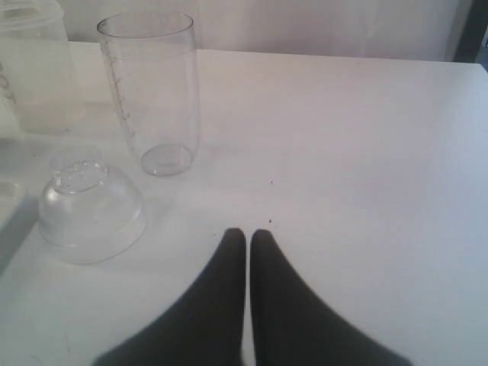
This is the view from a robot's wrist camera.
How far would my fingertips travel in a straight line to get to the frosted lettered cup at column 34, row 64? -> 43 cm
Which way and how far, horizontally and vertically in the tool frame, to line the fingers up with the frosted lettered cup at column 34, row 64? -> left: 24 cm / up: 3 cm
